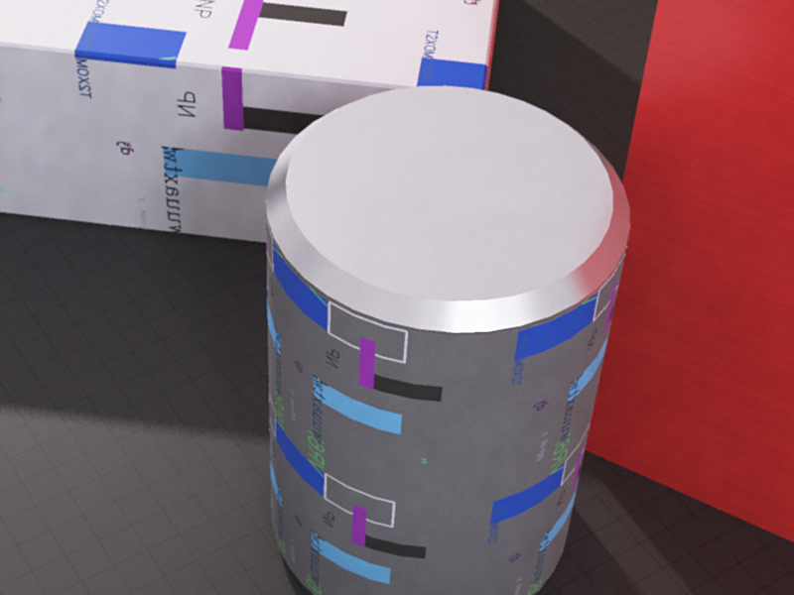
[request] If I'm looking through this camera, how far away is the spot at <434, 373>? Answer in a sentence.
[reply] From the viewpoint of this photo, the spot at <434, 373> is 29.7cm away.
[request] Depth comparison between the spot at <177, 390> and the can at <435, 340>: which is farther? Answer in a sentence.
[reply] Looking at the spot at <177, 390> and the can at <435, 340>, the one further back is the spot at <177, 390>.
[request] How far back from the lens is the spot at <462, 359>? Answer in a sentence.
[reply] Looking through the camera, the spot at <462, 359> is about 29.4cm away.
[request] Is the spot at <616, 323> less than 20cm out from the lens? (Y/N)
[reply] N
[request] what depth is the spot at <598, 199> at
Answer in a sentence.
[reply] From where the picture was taken, the spot at <598, 199> is about 31.1cm away.
[request] How far is the spot at <513, 466> from where the picture was taken? Use a full sentence.
[reply] The distance between the camera and the spot at <513, 466> comes out to 32.3cm.
[request] At what distance from the camera does the spot at <357, 125> appear? Answer in a sentence.
[reply] The spot at <357, 125> has a depth from the camera of 32.5cm.
